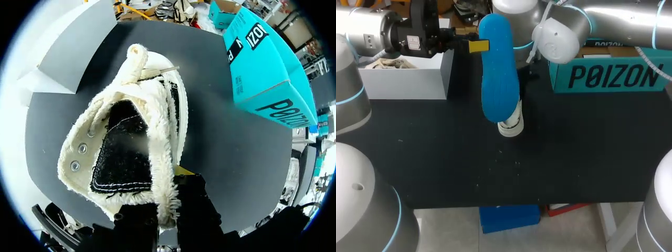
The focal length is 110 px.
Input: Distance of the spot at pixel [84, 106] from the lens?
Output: About 199 millimeters from the camera.
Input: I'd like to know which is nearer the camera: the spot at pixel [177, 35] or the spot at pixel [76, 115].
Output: The spot at pixel [76, 115] is nearer the lens.
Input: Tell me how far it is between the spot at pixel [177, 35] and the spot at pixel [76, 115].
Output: I'd say 344 millimeters.
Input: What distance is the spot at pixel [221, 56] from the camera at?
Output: Roughly 247 millimeters.
